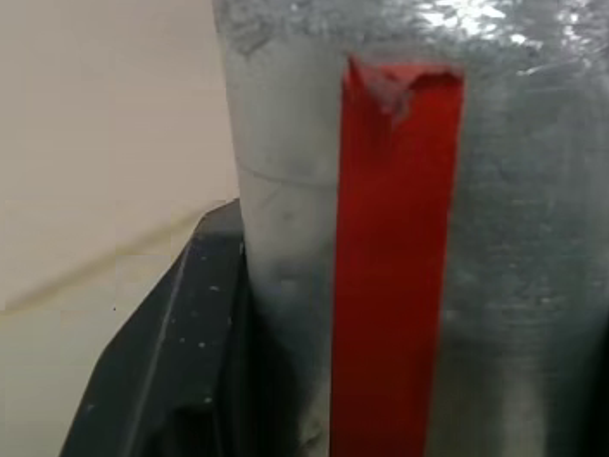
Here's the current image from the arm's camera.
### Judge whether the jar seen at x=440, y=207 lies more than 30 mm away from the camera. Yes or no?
Yes

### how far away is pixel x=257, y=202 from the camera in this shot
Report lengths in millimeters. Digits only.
66

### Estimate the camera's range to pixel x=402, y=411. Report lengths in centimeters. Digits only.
6.5

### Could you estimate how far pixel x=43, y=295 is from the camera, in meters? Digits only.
0.190

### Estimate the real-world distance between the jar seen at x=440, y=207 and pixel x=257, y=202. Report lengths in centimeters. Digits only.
1.8

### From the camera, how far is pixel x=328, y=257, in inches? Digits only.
2.5

